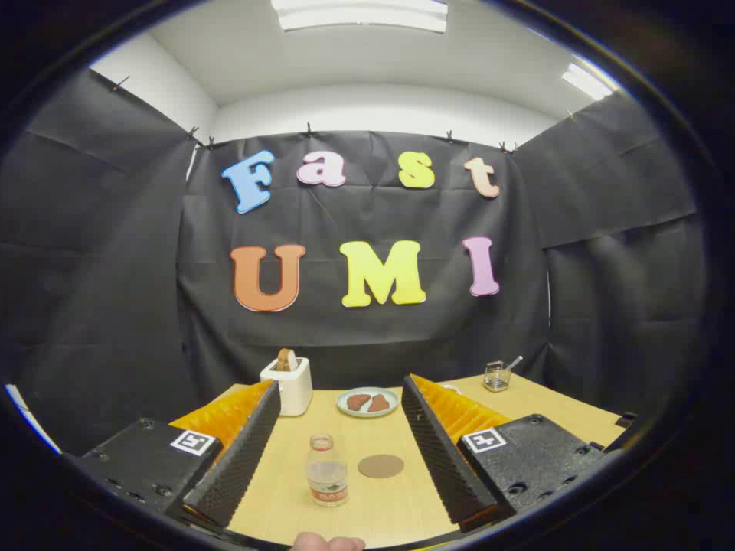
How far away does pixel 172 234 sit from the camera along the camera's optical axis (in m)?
0.821

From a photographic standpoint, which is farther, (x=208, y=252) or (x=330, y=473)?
(x=208, y=252)

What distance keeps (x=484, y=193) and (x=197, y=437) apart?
1.355 metres

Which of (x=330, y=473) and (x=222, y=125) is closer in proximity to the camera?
(x=330, y=473)

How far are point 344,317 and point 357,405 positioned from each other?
1.232 feet

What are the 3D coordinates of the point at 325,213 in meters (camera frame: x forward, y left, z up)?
(0.972, 0.166, 0.290)

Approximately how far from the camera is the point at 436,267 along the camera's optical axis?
3.293ft

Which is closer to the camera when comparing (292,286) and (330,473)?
(330,473)

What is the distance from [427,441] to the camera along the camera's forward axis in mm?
86

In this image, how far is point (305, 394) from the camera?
24.41 inches

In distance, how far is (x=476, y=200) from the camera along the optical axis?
3.598ft

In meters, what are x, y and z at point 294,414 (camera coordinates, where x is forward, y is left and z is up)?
(0.557, 0.187, -0.430)

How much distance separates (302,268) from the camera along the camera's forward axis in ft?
3.023

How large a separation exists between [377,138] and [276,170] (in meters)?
0.529

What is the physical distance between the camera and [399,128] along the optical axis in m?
1.207

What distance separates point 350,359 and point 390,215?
670mm

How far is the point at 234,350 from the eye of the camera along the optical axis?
81.2 centimetres
